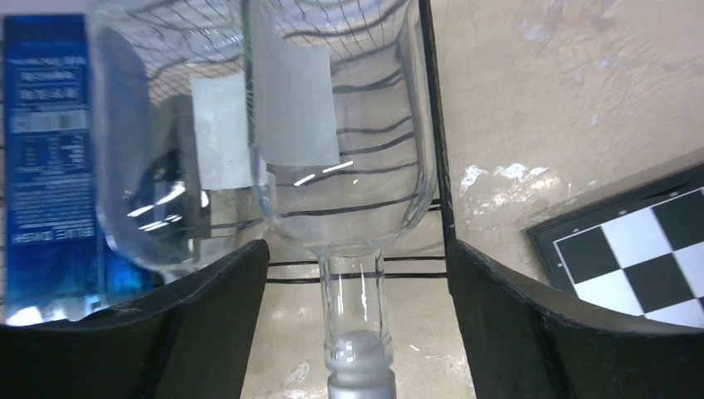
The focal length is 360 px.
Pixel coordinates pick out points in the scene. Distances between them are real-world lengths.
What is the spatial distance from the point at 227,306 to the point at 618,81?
0.343 meters

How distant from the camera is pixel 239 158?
24.2cm

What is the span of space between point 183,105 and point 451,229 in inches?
9.23

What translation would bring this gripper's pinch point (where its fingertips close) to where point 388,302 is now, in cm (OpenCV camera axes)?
(3.0, 6.4, 18.3)

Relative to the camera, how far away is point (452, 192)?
0.321 m

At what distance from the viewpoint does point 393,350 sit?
33.1 centimetres

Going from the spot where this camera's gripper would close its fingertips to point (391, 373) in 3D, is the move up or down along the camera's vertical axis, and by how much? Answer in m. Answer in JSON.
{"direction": "down", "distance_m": 0.054}

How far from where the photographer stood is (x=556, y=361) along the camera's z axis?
0.264 feet

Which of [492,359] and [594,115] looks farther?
[594,115]

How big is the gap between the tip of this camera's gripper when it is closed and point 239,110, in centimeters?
15.0

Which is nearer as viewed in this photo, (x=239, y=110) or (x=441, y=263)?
(x=239, y=110)

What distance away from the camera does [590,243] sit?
0.276 m

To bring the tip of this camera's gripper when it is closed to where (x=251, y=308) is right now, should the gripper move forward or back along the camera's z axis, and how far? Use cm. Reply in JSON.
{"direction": "back", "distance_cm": 2.5}

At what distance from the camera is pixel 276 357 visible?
356 mm

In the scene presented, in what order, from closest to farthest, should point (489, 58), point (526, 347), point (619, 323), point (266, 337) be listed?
point (619, 323) < point (526, 347) < point (489, 58) < point (266, 337)

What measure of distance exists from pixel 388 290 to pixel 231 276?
0.239m

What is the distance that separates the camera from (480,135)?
31.8 cm

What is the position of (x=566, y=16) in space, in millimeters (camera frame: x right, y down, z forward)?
(178, -160, 304)

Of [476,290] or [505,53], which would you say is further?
[505,53]

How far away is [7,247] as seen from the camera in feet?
0.673

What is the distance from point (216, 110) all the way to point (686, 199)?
0.343 m

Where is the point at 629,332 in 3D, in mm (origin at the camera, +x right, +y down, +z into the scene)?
(47, 22, 62)

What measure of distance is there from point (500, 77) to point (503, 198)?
106 mm

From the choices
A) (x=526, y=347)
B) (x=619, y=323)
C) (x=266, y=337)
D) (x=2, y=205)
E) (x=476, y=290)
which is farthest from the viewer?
(x=266, y=337)

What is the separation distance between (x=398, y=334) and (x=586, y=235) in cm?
17.6

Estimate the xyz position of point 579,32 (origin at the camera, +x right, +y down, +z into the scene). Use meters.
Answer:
(0.186, -0.145, 0.302)

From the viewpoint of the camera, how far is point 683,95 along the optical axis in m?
0.282
